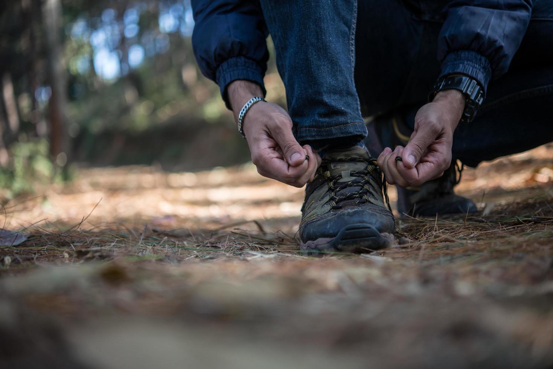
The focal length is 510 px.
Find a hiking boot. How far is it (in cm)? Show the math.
Position in the image: (428, 190)
Opposite edges: (373, 119), (451, 213)
Apparent span = √((451 - 373)² + (213 - 119)²) = 122 px
Real span ≈ 20.5 cm
Depth = focal length · real span / apparent span = 510 · 20.5 / 122 = 85.7 cm
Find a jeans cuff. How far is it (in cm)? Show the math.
Position in the image: (333, 135)
Opposite edges: (297, 138), (366, 131)
Apparent span = √((366 - 297)² + (138 - 131)²) = 69 px
Real span ≈ 8.9 cm
Depth = focal length · real span / apparent span = 510 · 8.9 / 69 = 65.8 cm
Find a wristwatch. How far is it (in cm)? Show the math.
Position in the image: (466, 90)
Opposite edges: (438, 78), (479, 105)
Apparent span = √((479 - 438)² + (105 - 78)²) = 49 px
Real span ≈ 6.4 cm
Depth = focal length · real span / apparent span = 510 · 6.4 / 49 = 66.6 cm
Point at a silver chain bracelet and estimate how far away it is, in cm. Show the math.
Position in the image: (245, 111)
Opposite edges: (238, 131), (255, 96)
Apparent span = √((255 - 238)² + (131 - 96)²) = 39 px
Real span ≈ 5.1 cm
Depth = focal length · real span / apparent span = 510 · 5.1 / 39 = 66.7 cm
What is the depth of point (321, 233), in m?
0.603
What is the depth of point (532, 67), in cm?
77.8
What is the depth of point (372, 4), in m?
0.789
